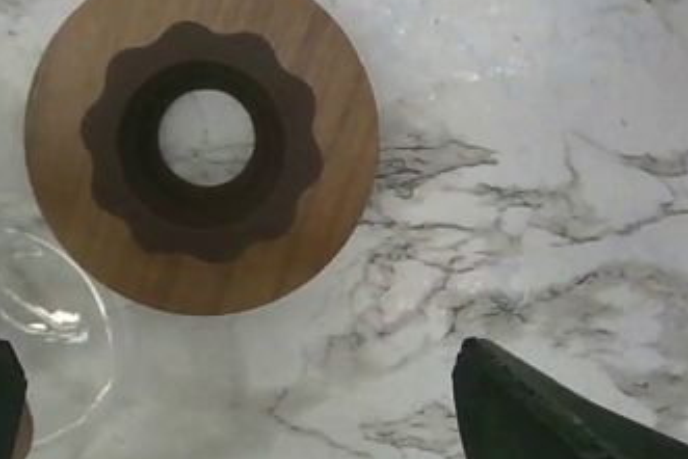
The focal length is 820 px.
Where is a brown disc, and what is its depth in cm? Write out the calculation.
Position in the image: (177, 30)
Edges: (25, 138), (377, 138)
Size in the image = 377 - 25 = 352 px
True size ≈ 9.9 cm
Distance = focal length * true size / size in the image = 820 * 9.9 / 352 = 23.1 cm
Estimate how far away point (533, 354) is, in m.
0.272
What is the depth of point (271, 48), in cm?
22.3
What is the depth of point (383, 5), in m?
0.246
